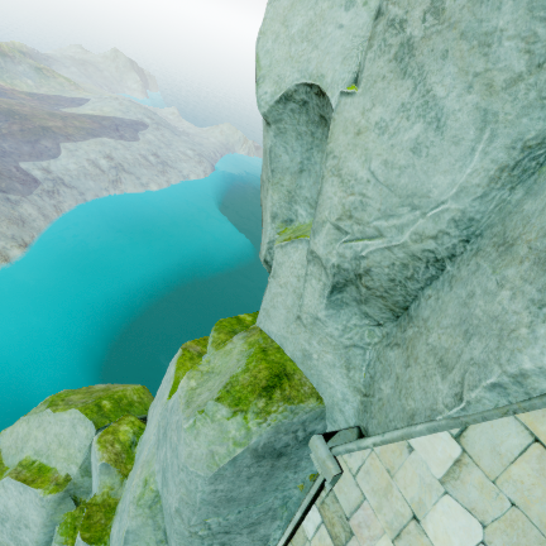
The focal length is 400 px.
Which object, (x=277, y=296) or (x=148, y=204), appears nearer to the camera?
(x=277, y=296)

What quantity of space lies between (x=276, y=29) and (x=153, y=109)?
76315mm

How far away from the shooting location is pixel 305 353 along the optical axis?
4.94 metres

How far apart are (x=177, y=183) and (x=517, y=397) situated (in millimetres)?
50706

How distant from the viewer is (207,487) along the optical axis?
4.82 meters

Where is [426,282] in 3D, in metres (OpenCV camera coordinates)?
(1.31, 0.09, 3.45)

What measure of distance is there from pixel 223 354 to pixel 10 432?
9053 mm

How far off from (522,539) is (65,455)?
420 inches

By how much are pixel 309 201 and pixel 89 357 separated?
2656 centimetres

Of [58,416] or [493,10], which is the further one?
[58,416]

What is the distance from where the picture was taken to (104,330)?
30.0 m

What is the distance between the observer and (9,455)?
10908mm

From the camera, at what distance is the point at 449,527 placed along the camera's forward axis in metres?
2.82

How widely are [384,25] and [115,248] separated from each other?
1423 inches

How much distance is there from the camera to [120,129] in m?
51.0

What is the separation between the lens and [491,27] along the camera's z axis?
2.46 meters

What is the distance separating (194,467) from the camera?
187 inches

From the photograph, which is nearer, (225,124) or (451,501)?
(451,501)

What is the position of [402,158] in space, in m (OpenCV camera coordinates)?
(1.00, -0.88, 3.14)

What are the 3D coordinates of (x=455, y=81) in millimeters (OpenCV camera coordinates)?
(1212, -1267, 2706)

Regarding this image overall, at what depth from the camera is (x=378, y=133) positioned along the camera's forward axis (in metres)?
3.29

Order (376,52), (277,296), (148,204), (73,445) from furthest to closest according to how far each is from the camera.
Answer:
1. (148,204)
2. (73,445)
3. (277,296)
4. (376,52)

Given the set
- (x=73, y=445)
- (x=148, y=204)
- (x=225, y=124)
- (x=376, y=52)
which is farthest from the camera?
(x=225, y=124)
